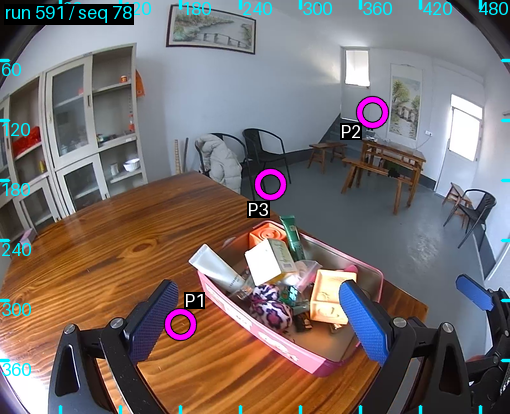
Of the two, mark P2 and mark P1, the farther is mark P2.
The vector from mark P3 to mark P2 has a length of 3.05 meters.
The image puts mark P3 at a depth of 2.58 meters.
